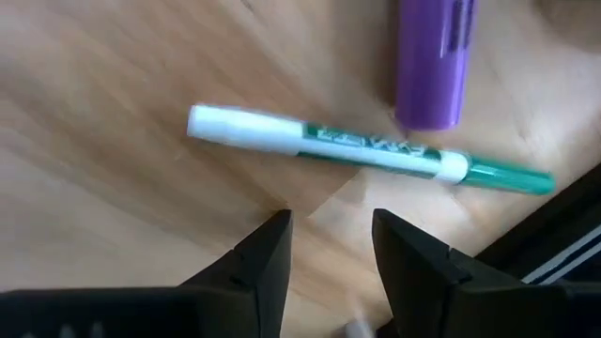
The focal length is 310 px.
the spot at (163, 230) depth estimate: 4.1 in
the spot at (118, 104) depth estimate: 3.2 in
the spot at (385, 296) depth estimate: 6.0 in
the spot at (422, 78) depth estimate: 3.2 in
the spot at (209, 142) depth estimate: 3.6 in
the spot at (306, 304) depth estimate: 5.6 in
